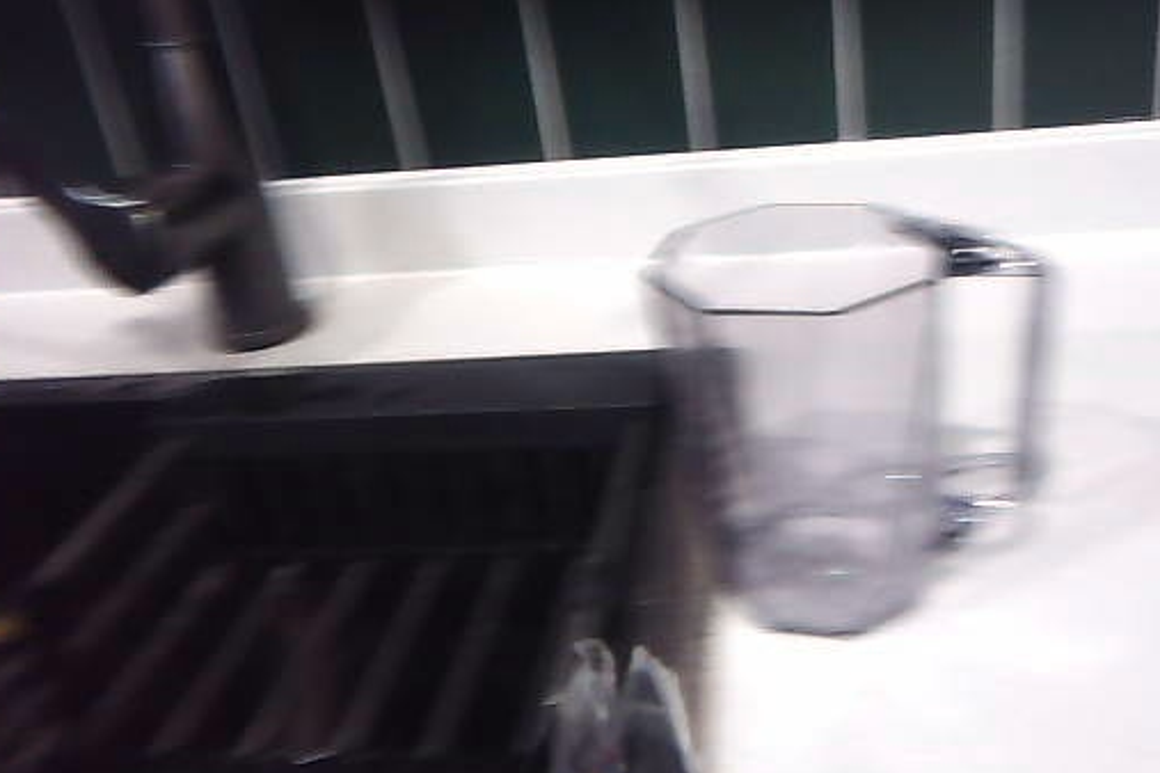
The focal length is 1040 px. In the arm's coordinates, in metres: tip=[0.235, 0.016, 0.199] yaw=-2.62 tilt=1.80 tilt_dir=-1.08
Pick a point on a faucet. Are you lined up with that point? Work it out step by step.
Faucet: pixel (195, 218)
Spot straight below the gripper: below the image
Offset right in the image ≈ -0.221 m
Offset up in the image ≈ 0.346 m
Image right, in the arm's axes = (cos(yaw), sin(yaw)) = (cos(-2.62), sin(-2.62)) = (-0.867, -0.498)
Image up, in the arm's axes = (-sin(yaw), cos(yaw)) = (0.498, -0.867)
Move = offset right * image right + offset up * image up = -0.221 * (-0.867, -0.498) + 0.346 * (0.498, -0.867) = (0.364, -0.190) m
Goal = tip + move = (0.235, 0.016) + (0.364, -0.190) = (0.599, -0.174) m
Distance to move = sqrt(0.364^2 + (-0.190)^2) = 0.411 m
Lined up (within 0.02 m)? 0.411 >= 0.02, so no
